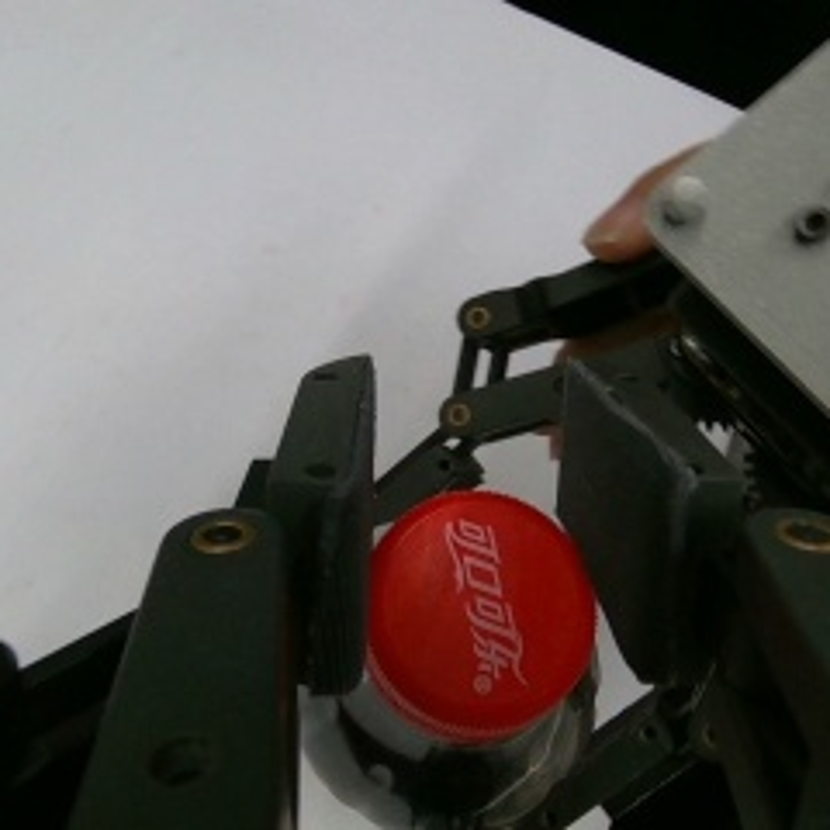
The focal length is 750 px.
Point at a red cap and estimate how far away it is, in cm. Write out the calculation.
Pixel: (482, 617)
Edges: (480, 492), (480, 741)
Apparent span = 741 - 492 = 249 px
Physical span: about 2.9 cm
Depth = focal length * physical span / apparent span = 750 * 2.9 / 249 = 8.7 cm
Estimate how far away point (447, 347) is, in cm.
33.6
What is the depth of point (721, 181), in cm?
10.6
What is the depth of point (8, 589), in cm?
25.7
